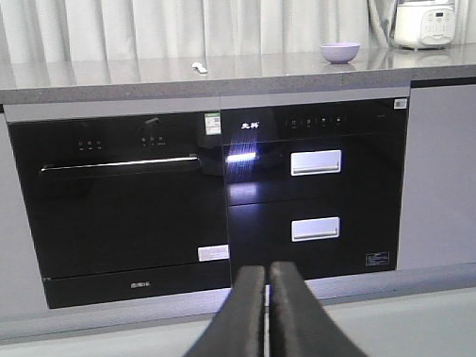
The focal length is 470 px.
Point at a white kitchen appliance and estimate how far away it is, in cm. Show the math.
Pixel: (426, 20)
Opposite edges: (396, 9), (453, 9)
Apparent span = 453 − 396 = 57 px
True span ≈ 21.7 cm
Distance from the camera = focal length × true span ÷ apparent span = 470 × 21.7 ÷ 57 = 178.9 cm
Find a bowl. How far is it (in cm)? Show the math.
Pixel: (337, 53)
Opposite edges: (321, 53), (356, 53)
Apparent span = 356 − 321 = 35 px
True span ≈ 11.2 cm
Distance from the camera = focal length × true span ÷ apparent span = 470 × 11.2 ÷ 35 = 150.4 cm
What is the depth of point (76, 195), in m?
1.399
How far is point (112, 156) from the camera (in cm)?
138.3
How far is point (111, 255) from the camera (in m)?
1.490
